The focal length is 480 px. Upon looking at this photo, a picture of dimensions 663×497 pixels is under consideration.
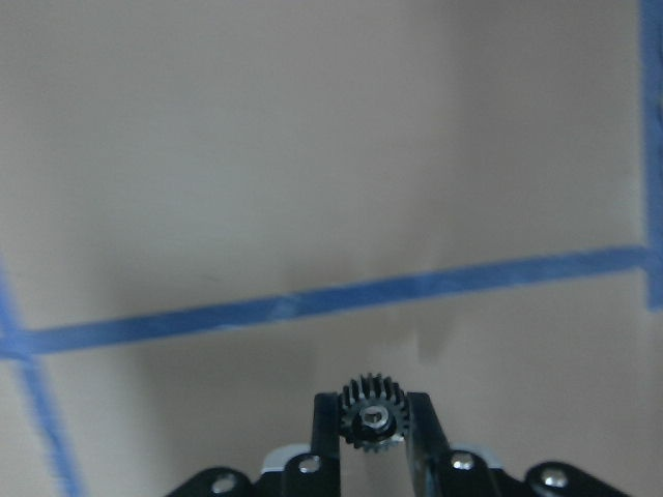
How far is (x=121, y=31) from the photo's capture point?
180 mm

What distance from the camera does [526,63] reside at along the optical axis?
18.3cm

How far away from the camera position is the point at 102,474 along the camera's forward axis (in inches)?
8.77

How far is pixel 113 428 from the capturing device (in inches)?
8.53

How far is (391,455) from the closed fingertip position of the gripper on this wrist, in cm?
3.8

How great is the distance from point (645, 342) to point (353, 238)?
0.445 feet

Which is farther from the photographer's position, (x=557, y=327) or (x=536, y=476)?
(x=557, y=327)

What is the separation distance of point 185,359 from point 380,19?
16.0 cm

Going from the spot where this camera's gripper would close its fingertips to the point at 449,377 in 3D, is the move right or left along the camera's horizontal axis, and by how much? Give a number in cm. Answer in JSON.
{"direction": "right", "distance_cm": 3.8}

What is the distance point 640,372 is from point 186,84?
0.227 m

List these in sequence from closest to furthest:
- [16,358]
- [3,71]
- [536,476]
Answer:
[536,476] < [3,71] < [16,358]

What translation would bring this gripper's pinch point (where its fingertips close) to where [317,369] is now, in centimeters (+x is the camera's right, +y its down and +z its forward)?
(-2.0, -0.5, 5.0)

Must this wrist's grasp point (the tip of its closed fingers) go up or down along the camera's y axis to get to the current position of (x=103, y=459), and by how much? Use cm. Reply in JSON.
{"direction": "down", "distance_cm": 3.9}

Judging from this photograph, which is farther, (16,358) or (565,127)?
(16,358)

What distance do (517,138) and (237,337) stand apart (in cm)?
14.1

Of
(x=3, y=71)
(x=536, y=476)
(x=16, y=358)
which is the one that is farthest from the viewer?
(x=16, y=358)

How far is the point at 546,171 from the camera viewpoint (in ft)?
0.629

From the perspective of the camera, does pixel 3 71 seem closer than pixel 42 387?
Yes

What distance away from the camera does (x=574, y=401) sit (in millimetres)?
214

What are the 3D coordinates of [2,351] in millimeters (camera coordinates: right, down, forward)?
(-144, 44, 208)

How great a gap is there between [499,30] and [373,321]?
124mm

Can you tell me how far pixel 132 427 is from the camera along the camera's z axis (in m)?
0.217

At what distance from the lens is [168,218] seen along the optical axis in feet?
0.643

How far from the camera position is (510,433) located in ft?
0.715

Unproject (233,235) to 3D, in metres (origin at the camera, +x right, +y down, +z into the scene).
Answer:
(-0.041, -0.006, 0.197)

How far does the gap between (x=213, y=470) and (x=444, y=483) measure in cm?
5.1

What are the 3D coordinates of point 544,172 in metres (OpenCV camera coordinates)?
(0.084, -0.031, 0.192)
